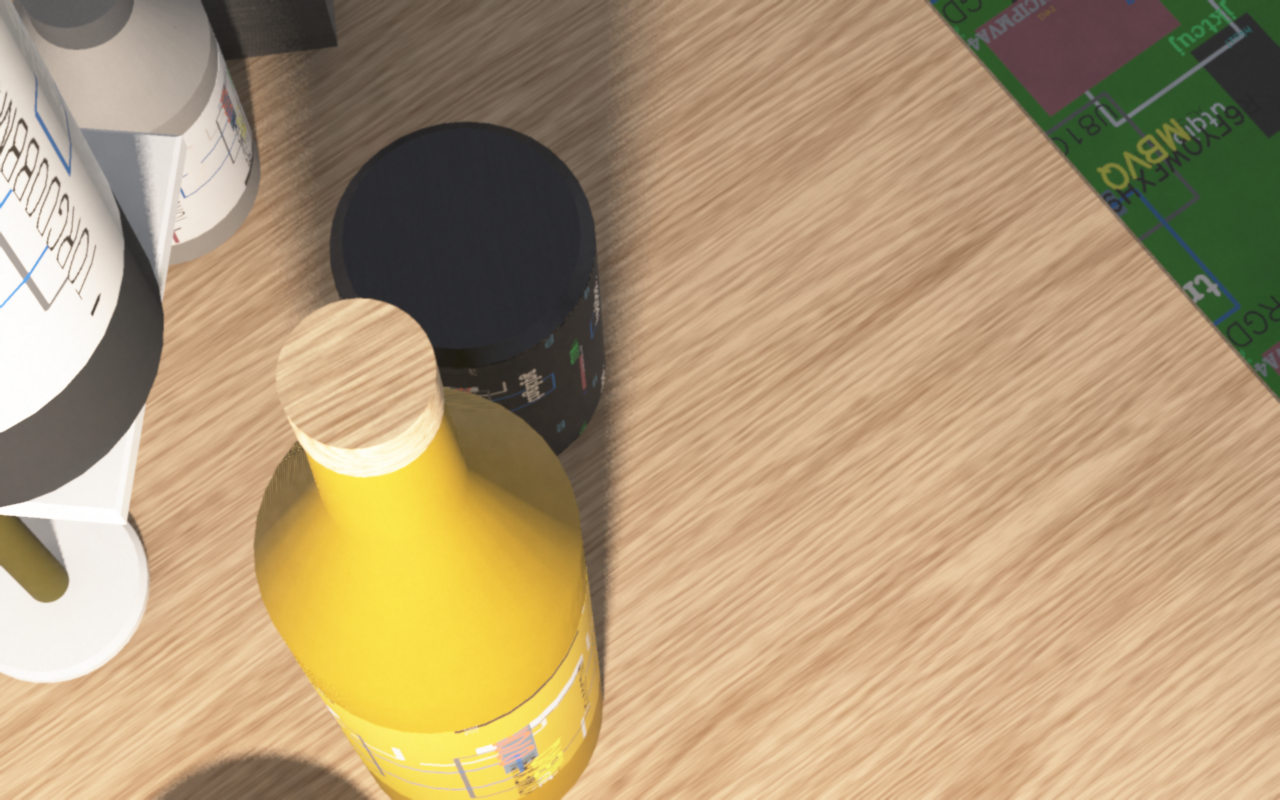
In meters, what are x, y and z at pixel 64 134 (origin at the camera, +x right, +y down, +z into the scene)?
(-0.101, -0.047, 0.427)

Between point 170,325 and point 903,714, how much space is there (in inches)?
10.37

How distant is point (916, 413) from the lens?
767 mm

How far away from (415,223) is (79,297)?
0.748ft

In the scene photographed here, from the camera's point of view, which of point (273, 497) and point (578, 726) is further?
point (578, 726)

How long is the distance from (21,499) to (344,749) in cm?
25.6

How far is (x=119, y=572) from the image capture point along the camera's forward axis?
74.5 centimetres

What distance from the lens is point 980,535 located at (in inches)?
29.66

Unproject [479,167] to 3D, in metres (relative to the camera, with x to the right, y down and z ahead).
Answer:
(-0.045, -0.065, 0.676)

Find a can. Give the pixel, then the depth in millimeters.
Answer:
(483,266), 666 millimeters

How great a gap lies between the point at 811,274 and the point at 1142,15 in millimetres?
951

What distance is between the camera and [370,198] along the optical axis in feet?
2.208

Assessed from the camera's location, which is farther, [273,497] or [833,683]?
[833,683]

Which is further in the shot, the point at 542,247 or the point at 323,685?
the point at 542,247

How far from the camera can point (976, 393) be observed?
769 millimetres

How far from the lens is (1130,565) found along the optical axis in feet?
2.459

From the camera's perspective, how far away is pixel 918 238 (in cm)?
78.6

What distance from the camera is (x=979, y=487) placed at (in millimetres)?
758
